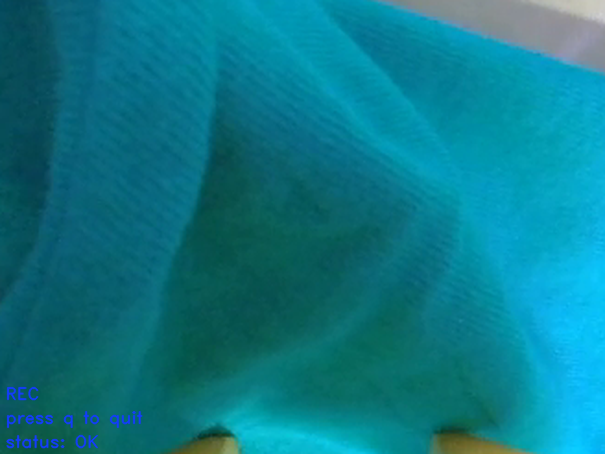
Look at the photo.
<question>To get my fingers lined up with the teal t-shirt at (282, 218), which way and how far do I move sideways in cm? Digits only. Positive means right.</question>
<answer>-0.5</answer>
